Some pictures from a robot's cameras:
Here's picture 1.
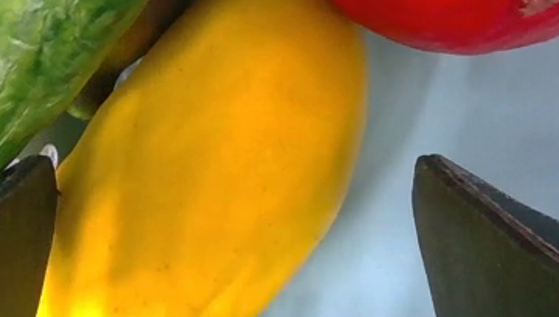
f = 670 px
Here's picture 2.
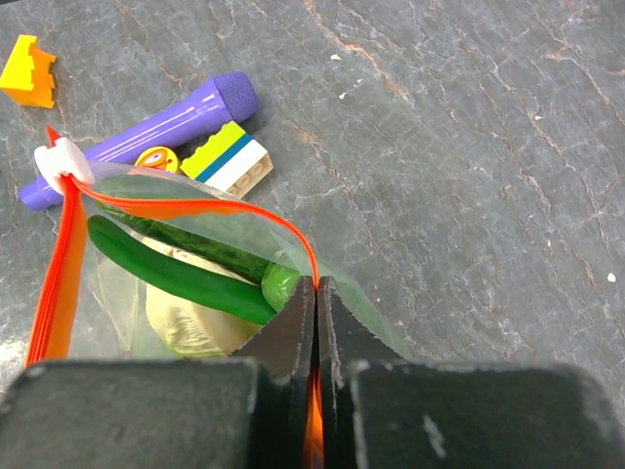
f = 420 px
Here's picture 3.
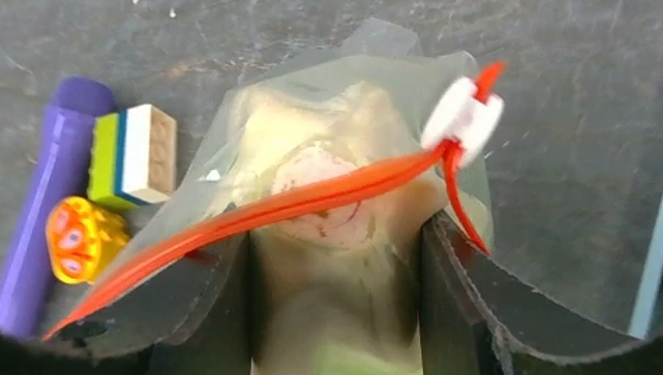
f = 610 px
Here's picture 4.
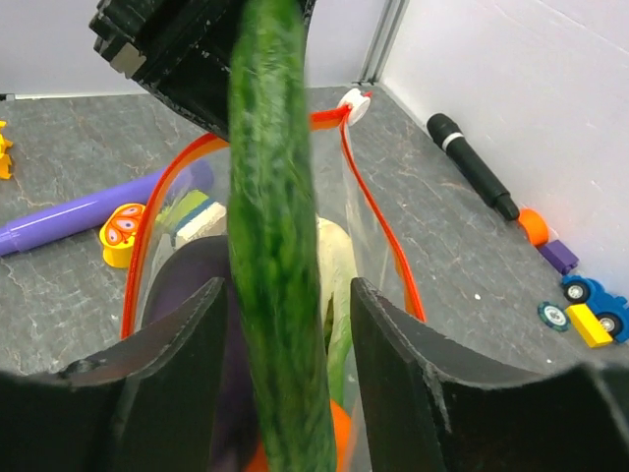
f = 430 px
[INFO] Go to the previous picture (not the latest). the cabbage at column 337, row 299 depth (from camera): 13 centimetres
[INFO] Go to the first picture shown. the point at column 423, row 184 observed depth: 15 centimetres
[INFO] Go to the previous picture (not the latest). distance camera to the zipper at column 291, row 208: 12 centimetres
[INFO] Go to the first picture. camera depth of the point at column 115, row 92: 14 centimetres
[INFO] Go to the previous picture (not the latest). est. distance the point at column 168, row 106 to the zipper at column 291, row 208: 37 centimetres
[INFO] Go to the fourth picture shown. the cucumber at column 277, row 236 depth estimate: 13 centimetres
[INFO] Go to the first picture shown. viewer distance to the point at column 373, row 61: 18 centimetres
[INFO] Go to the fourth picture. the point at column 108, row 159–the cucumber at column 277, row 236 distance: 47 centimetres
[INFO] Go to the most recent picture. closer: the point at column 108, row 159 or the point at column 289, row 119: The point at column 289, row 119
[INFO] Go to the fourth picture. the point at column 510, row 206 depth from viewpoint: 61 centimetres
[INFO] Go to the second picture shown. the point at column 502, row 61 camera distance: 41 centimetres
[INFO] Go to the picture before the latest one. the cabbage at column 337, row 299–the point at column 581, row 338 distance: 6 centimetres
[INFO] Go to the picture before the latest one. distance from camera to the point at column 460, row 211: 14 centimetres
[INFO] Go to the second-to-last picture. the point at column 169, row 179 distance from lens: 43 centimetres
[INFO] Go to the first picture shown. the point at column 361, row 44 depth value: 15 centimetres
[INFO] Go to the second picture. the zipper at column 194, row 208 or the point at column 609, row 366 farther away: The point at column 609, row 366
